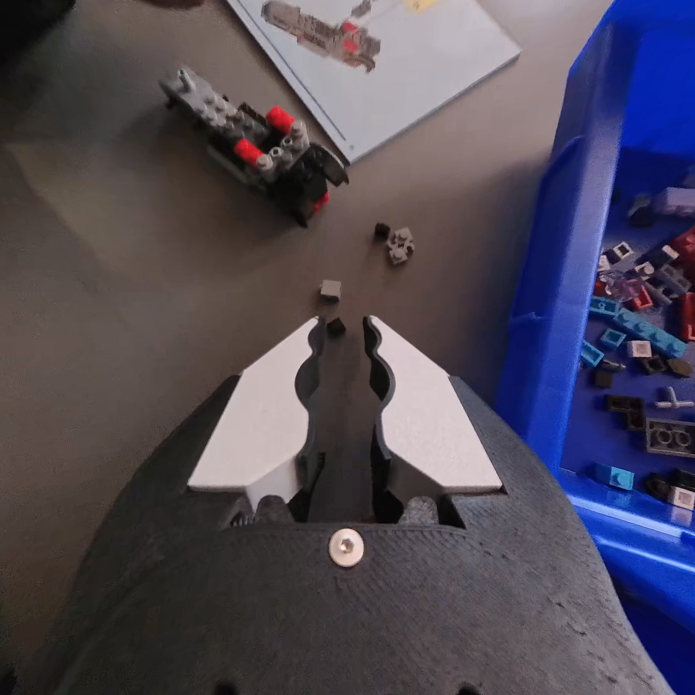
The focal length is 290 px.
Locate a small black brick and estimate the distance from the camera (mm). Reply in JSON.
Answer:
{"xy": [335, 325], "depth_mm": 158}

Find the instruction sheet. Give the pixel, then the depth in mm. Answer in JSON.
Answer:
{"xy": [383, 71], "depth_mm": 180}

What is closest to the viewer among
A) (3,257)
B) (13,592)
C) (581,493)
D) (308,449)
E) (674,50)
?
(308,449)

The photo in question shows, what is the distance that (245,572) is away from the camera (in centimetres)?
4.7

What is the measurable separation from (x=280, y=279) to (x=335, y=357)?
5.5 cm

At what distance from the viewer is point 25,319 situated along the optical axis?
0.171 metres

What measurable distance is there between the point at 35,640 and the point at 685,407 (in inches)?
13.47

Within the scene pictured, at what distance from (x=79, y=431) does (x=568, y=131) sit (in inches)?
11.21

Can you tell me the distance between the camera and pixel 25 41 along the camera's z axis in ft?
0.650

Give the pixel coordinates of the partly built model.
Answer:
(255, 146)

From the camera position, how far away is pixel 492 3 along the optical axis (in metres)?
0.184

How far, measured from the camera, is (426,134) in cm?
17.4

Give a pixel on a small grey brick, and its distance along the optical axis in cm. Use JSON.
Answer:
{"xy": [331, 290], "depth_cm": 15.6}

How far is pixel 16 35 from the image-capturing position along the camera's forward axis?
0.636 feet

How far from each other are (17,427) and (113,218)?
0.130 m

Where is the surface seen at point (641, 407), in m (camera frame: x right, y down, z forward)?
(0.139, 0.028, 0.138)

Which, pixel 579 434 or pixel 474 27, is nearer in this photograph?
pixel 579 434

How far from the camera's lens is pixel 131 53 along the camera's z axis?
0.633 feet

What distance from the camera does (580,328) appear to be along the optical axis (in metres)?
0.104

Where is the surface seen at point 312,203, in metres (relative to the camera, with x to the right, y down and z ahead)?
(-0.019, -0.076, 0.153)

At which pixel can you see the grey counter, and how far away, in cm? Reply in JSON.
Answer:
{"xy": [112, 300], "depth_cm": 17.0}

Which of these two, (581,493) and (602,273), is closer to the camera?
(581,493)
